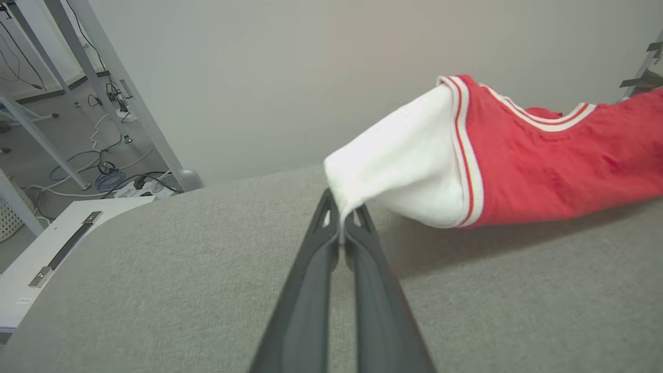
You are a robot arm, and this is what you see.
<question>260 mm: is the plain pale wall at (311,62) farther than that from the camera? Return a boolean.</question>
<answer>true</answer>
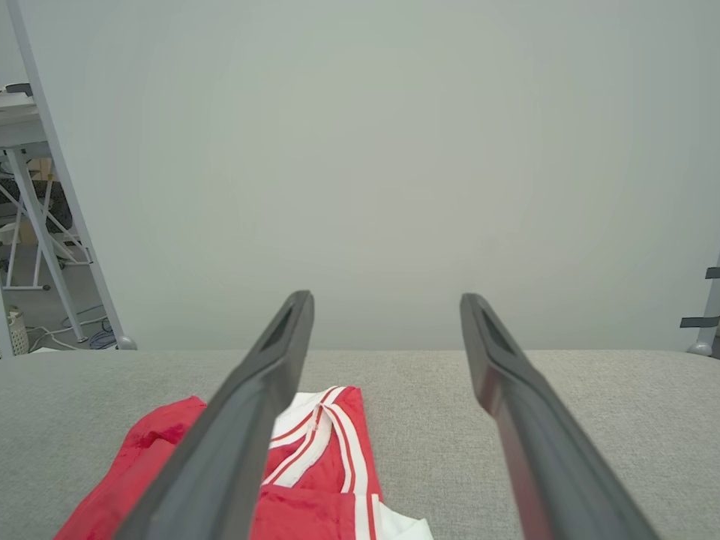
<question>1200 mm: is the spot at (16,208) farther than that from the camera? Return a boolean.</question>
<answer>true</answer>
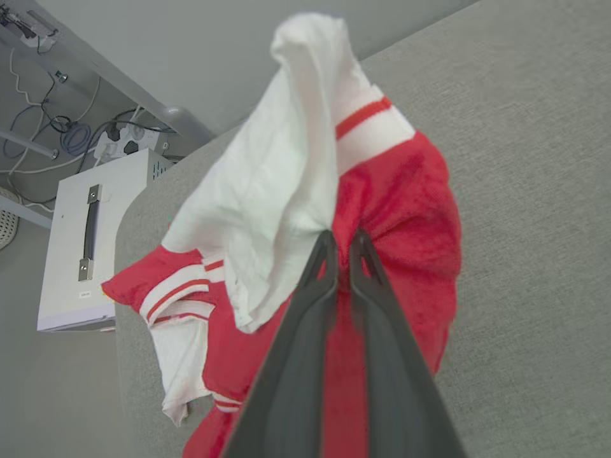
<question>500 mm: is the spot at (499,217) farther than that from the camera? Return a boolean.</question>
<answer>false</answer>
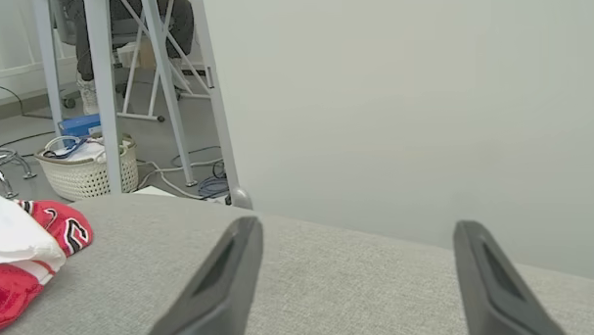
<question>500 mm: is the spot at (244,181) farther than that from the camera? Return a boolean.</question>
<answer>true</answer>
